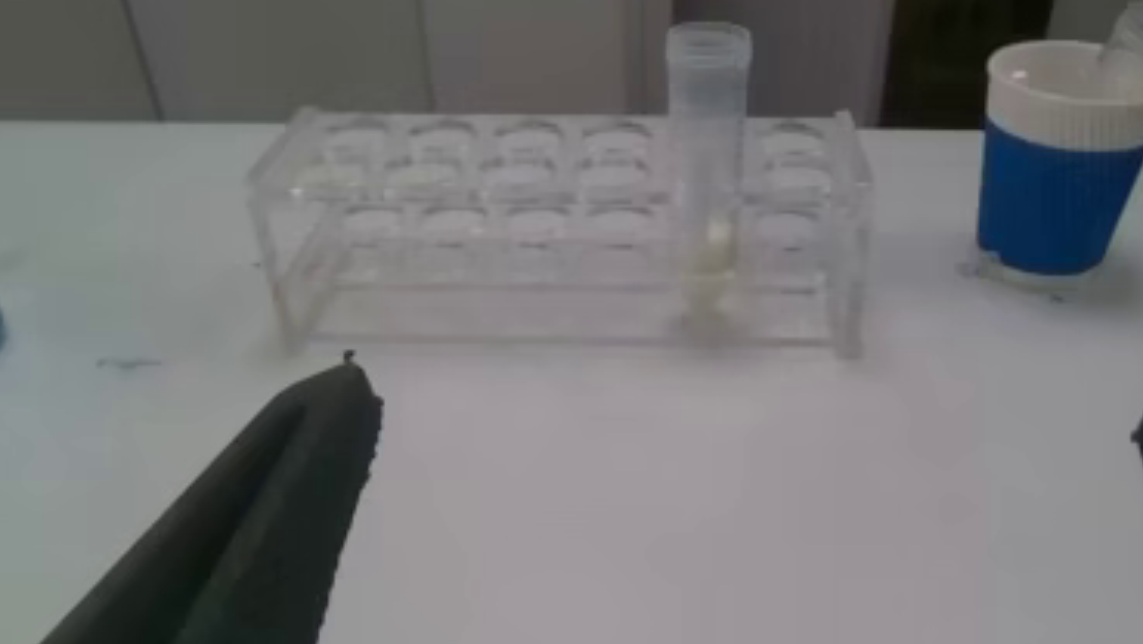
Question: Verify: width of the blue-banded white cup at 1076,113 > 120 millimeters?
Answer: No.

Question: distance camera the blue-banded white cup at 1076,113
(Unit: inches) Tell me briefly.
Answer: The blue-banded white cup at 1076,113 lies at roughly 15.7 inches from the camera.

